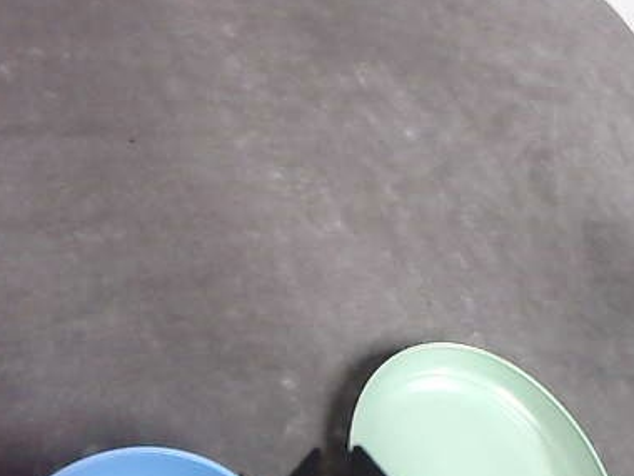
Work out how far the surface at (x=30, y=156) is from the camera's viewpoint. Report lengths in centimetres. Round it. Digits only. 47
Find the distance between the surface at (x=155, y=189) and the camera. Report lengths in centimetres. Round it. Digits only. 50
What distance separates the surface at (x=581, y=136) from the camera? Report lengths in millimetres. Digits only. 839
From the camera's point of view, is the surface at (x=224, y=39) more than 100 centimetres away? No.
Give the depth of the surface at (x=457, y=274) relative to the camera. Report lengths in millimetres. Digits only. 593
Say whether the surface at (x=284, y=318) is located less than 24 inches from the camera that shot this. Yes.
